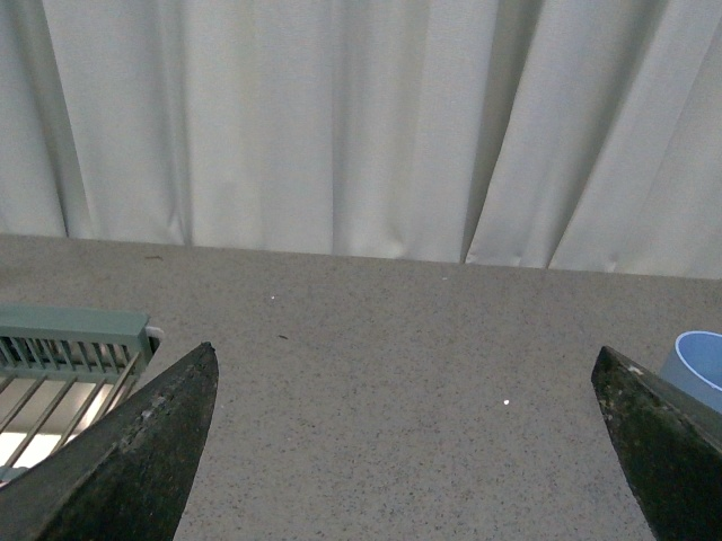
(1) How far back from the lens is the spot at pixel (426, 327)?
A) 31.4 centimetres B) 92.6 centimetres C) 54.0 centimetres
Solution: C
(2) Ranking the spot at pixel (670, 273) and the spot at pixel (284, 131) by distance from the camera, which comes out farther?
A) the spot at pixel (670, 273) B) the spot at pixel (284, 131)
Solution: A
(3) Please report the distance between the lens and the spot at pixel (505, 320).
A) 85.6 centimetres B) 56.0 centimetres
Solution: B
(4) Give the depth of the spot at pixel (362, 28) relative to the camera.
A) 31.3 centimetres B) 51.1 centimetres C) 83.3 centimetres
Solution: B
